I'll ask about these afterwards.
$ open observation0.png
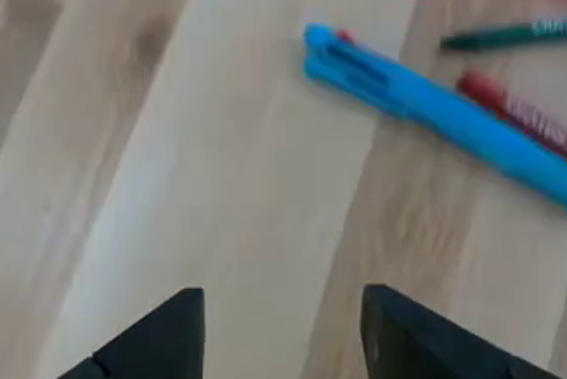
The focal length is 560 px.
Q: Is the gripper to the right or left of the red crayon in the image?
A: Left.
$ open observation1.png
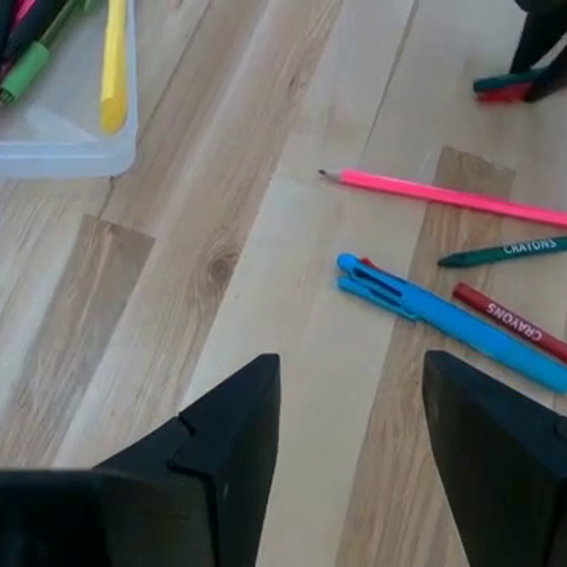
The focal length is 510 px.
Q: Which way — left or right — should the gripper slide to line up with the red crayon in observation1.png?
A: Right.
